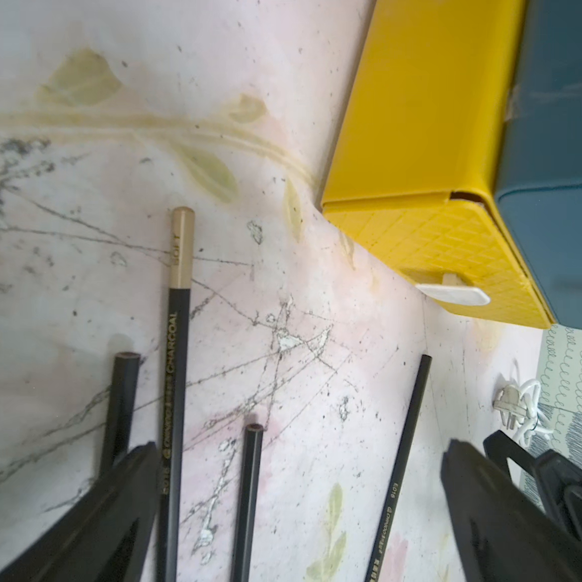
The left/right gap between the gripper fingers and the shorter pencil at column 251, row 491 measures 2.2 centimeters to the left.
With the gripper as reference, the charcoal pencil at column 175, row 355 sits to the left.
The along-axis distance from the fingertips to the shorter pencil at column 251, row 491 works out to 2.6 centimeters.
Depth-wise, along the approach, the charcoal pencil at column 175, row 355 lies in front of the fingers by 2.7 centimeters.
